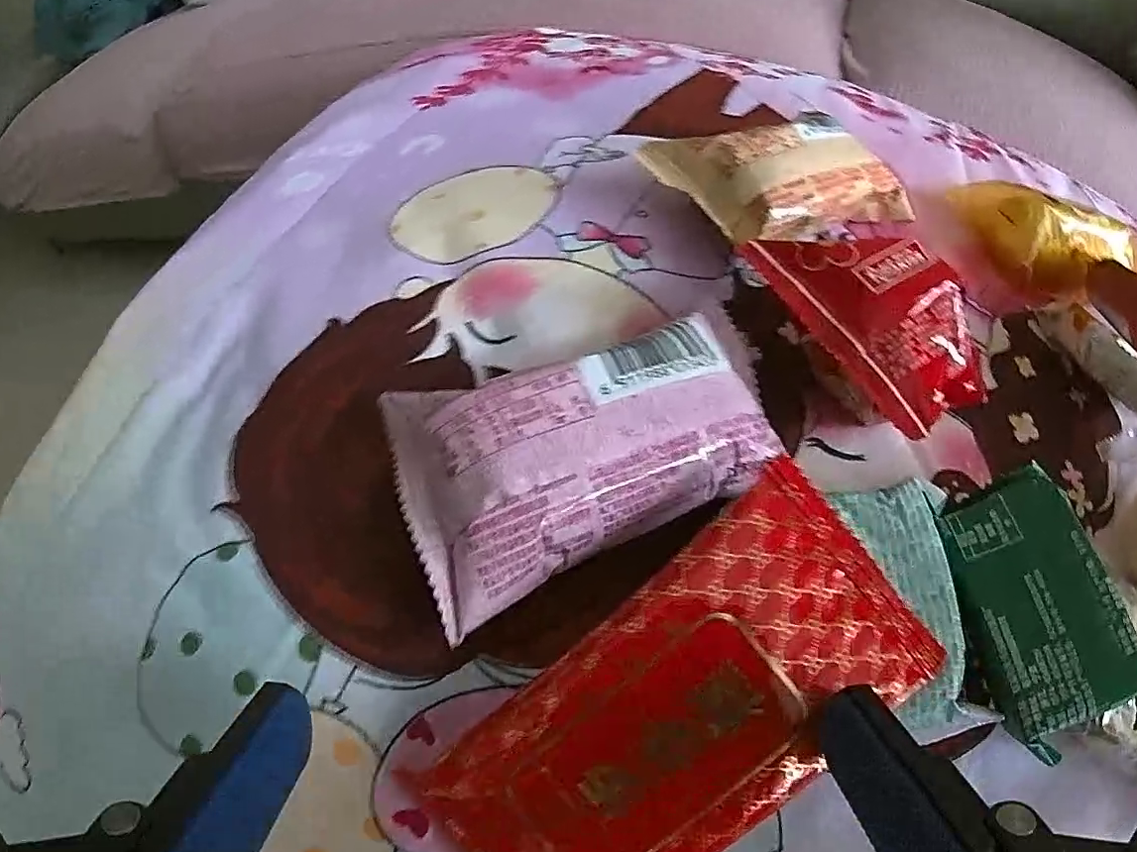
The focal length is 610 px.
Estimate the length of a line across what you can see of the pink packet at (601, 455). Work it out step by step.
Physical span ≈ 9.1 cm
Endpoints: (407, 524), (756, 401)
Apparent span = √((756 - 407)² + (524 - 401)²) = 370 px
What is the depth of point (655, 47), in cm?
30.3
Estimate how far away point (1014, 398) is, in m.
0.17
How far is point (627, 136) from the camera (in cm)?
23.4
